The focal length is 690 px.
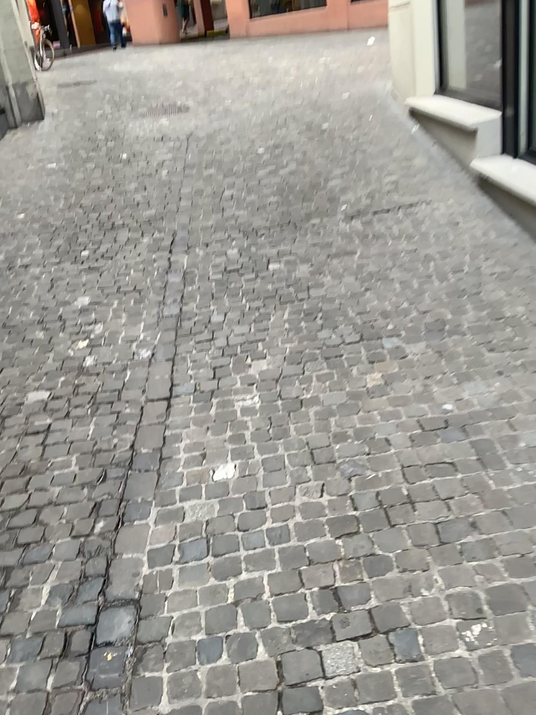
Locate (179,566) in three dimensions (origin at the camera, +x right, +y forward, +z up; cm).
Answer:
(-29, 226, -67)

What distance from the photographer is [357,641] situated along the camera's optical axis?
6.23ft

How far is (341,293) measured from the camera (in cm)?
401

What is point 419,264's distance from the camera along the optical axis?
4137 mm

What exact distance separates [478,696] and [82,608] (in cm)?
119

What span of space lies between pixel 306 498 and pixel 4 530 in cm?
110

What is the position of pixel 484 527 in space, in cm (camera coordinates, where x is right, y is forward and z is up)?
(69, 220, -54)

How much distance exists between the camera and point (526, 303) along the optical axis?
345 cm

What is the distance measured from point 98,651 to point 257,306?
2308 mm

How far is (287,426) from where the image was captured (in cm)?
289

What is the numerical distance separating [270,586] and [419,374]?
1.32m

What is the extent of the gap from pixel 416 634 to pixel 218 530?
77 cm

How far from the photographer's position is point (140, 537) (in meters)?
2.42

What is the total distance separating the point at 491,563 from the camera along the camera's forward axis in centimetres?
208

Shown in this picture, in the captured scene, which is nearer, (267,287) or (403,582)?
(403,582)

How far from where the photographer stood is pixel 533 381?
287cm

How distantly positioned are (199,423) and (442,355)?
1.17 meters

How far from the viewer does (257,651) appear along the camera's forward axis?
6.31ft

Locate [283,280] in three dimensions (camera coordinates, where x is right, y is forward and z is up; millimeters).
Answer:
(97, 4280, 480)

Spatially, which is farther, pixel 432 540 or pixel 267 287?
pixel 267 287
